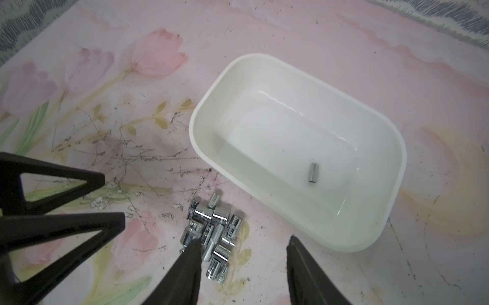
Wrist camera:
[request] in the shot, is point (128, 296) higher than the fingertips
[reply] no
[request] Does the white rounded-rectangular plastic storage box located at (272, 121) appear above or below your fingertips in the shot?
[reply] above
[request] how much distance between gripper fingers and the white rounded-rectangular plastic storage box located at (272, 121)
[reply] 21.3 cm
